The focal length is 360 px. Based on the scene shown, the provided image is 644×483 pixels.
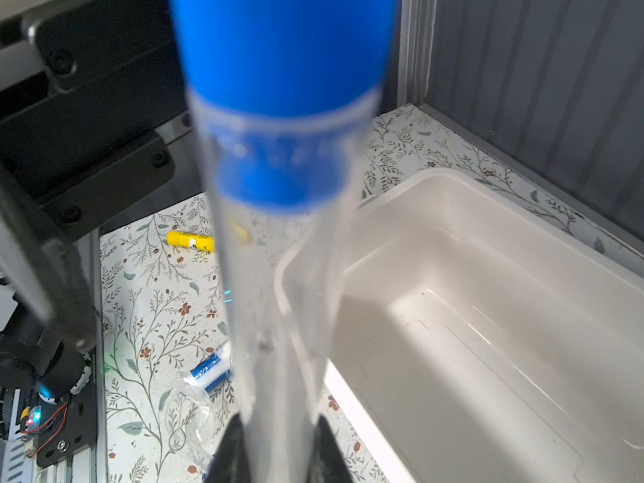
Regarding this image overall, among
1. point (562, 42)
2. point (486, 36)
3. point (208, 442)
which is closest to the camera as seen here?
point (208, 442)

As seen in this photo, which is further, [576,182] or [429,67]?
[429,67]

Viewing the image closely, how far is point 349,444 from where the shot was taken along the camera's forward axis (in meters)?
0.397

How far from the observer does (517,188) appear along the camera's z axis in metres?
0.611

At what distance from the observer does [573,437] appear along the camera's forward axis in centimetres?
38.5

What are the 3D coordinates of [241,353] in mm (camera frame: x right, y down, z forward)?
(-14, 18, 60)

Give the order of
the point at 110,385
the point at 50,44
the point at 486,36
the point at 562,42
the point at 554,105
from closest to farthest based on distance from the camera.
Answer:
the point at 50,44 < the point at 110,385 < the point at 562,42 < the point at 554,105 < the point at 486,36

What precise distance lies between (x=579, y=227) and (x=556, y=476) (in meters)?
0.321

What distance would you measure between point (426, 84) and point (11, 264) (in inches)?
33.95

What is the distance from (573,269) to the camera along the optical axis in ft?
1.073

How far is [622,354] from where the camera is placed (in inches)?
12.80

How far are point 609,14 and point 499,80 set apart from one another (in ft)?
0.594

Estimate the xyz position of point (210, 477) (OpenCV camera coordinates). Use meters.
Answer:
(-0.023, 0.045, 0.071)

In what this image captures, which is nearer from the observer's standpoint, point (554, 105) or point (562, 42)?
point (562, 42)

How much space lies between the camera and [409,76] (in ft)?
2.633

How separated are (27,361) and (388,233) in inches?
16.80

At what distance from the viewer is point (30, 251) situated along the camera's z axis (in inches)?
2.94

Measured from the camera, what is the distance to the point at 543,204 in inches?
22.98

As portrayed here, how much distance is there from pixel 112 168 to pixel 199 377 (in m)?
0.354

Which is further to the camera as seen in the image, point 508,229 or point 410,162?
point 410,162

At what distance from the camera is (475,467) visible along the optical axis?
375 mm

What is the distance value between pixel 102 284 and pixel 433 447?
53.5 cm

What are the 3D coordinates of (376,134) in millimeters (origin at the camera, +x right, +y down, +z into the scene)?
(106, -208, 747)
